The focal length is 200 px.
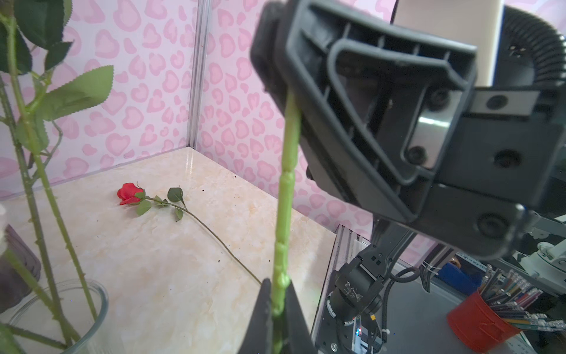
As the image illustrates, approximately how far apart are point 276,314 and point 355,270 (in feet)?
1.223

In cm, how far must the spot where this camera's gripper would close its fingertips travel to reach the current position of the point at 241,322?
37.2

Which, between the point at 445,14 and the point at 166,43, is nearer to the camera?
the point at 445,14

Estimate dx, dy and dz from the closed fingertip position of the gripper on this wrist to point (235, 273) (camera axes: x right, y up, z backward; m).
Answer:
(-0.094, -0.162, -0.373)

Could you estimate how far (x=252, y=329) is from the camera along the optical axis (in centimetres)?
6.5

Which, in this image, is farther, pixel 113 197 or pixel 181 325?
pixel 113 197

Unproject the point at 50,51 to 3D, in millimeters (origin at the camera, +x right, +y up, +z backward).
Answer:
(-155, 81, -136)

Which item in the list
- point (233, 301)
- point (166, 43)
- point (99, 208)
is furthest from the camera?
point (166, 43)

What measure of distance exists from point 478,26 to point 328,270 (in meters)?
0.570

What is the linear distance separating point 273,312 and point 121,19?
2.439 feet

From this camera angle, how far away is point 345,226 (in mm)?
755

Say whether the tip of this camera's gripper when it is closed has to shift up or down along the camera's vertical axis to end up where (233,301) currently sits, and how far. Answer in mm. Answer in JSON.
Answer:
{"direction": "down", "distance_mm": 195}

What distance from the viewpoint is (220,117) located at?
0.831 meters

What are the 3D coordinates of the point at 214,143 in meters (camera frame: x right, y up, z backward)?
(-0.275, 0.138, -0.888)

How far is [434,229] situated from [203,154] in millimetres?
953

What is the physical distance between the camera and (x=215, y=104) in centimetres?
82.2

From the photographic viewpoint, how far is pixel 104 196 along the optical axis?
0.527 metres

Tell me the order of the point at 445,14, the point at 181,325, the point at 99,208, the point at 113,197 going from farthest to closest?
the point at 113,197, the point at 99,208, the point at 181,325, the point at 445,14

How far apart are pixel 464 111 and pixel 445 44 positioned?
1.02 inches

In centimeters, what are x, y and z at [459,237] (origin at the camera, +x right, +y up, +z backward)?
(6.6, -2.0, -7.1)

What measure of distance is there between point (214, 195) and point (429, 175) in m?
0.654

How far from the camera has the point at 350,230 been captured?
74.2 cm

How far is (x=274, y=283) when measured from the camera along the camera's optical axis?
0.248 ft

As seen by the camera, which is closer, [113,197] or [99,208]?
[99,208]

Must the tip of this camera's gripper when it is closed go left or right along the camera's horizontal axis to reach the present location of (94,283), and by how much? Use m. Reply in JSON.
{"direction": "left", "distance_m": 0.180}

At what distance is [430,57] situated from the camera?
2.63 inches

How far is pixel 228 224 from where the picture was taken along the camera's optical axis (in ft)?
1.920
